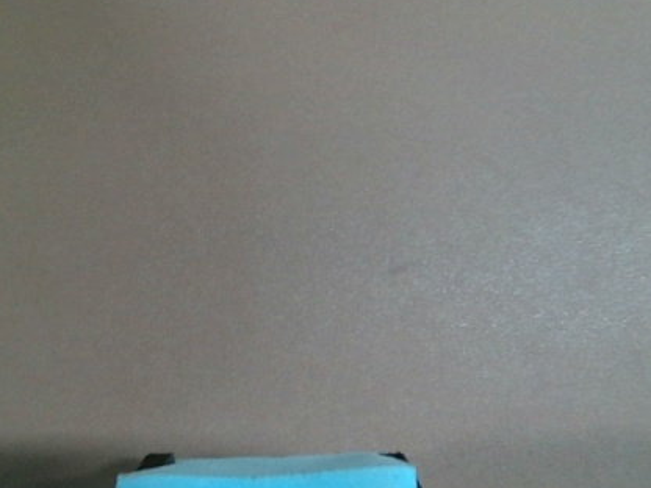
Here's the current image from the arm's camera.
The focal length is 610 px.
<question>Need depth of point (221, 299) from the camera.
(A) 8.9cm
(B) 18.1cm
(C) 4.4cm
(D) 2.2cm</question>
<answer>B</answer>
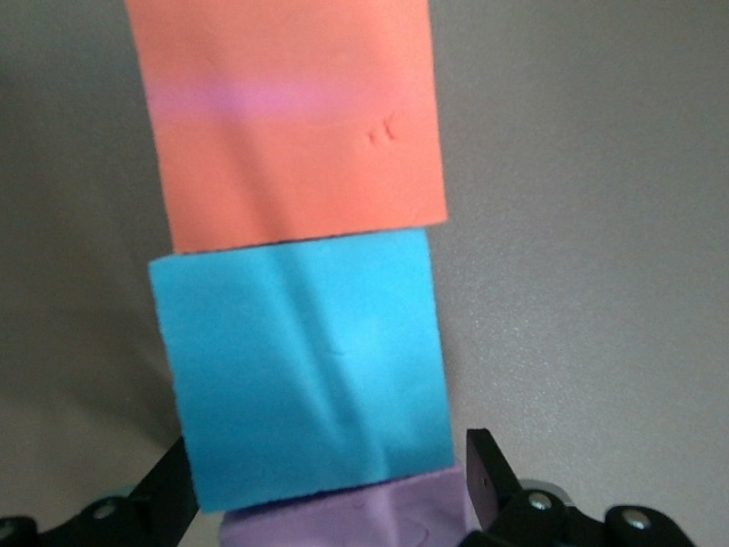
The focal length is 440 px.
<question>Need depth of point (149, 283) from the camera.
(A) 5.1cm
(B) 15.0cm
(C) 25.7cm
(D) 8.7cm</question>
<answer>B</answer>
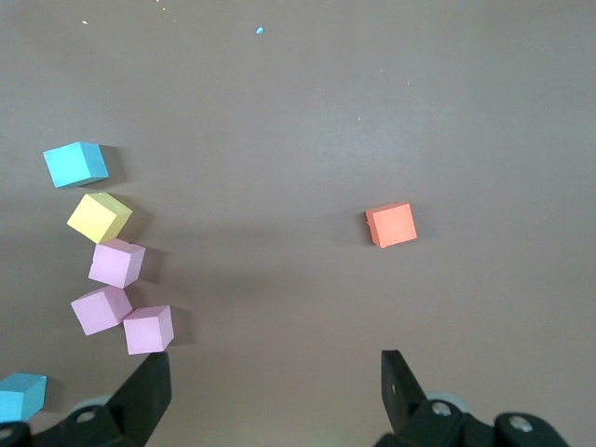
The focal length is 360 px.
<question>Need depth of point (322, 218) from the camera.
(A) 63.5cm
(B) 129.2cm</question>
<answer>A</answer>
